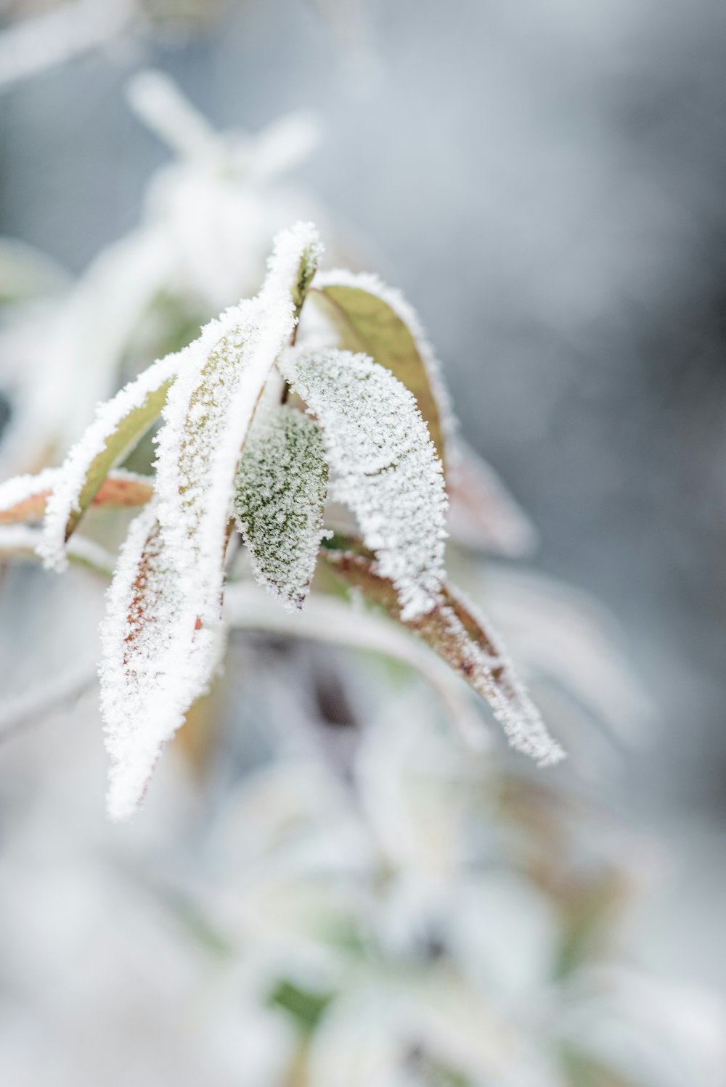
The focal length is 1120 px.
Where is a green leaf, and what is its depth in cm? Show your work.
Position in the image: (455, 647)
Edges: (334, 536), (562, 751)
Apparent size = sqrt((562 - 334)**2 + (751 - 536)**2) = 313 px
Physical size ~ 4.5 cm
Depth = focal length * physical size / apparent size = 1120 * 4.5 / 313 = 16.1 cm
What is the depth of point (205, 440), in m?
0.140
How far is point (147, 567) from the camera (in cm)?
15.9
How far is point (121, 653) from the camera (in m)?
0.146
